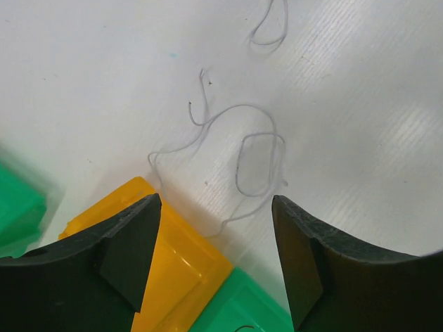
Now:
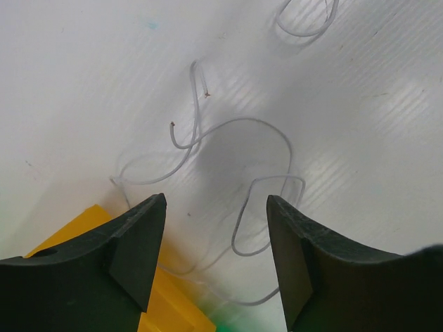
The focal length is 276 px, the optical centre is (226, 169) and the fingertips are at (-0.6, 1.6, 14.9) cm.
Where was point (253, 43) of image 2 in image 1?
[238, 55]
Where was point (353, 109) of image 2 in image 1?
[310, 88]
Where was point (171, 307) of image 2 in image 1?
[193, 243]
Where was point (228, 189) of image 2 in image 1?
[233, 156]
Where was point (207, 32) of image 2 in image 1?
[208, 53]
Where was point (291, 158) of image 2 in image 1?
[274, 128]
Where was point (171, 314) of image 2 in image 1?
[195, 248]
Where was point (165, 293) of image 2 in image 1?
[188, 232]
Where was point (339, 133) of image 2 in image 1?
[304, 106]
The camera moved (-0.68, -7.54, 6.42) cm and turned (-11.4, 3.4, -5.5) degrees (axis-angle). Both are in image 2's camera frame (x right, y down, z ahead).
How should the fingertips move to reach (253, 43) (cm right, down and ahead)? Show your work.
In image 1: (238, 55)
Lens distortion: small
Corrected for the turn = (238, 55) rotated by (11.4, -3.4, 5.5) degrees = (237, -15)
Shift in y = -15 − 43 = -58 px
Pixels from centre = -15 − 169 = -184 px
Depth = (focal length × move down − pixels from centre × move ahead) / shift = (276 × (-7.54) − (-184) × 6.42) / (-58) = (-2081.04 − (-1181.28)) / (-58) = -899.76 / (-58) = 15.5 cm
Right of the camera = (x − centre x) × depth / focal length = (253 − 226) × 15.5 / 276 = 1.5 cm
Down from the camera = (y − centre y) × depth / focal length = (43 − 169) × 15.5 / 276 = -7.1 cm
Offset = (right, down, depth) − fingertips = (1.5, -7.1, 15.5) − (-0.6, 1.6, 14.9) = (2.1, -8.7, 0.6) cm
If I closed now, would that point be between the fingertips? no
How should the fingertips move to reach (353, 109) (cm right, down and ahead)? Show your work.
In image 1: (310, 88)
Lens distortion: small
Corrected for the turn = (310, 88) rotated by (11.4, -3.4, 5.5) degrees = (309, 34)
Shift in y = 34 − 109 = -75 px
Pixels from centre = 34 − 169 = -135 px
Depth = (focal length × move down − pixels from centre × move ahead) / shift = (276 × (-7.54) − (-135) × 6.42) / (-75) = (-2081.04 − (-866.7)) / (-75) = -1214.34 / (-75) = 16.2 cm
Right of the camera = (x − centre x) × depth / focal length = (353 − 226) × 16.2 / 276 = 7.5 cm
Down from the camera = (y − centre y) × depth / focal length = (109 − 169) × 16.2 / 276 = -3.5 cm
Offset = (right, down, depth) − fingertips = (7.5, -3.5, 16.2) − (-0.6, 1.6, 14.9) = (8.1, -5.1, 1.3) cm
If I closed now, would that point be between the fingertips? no
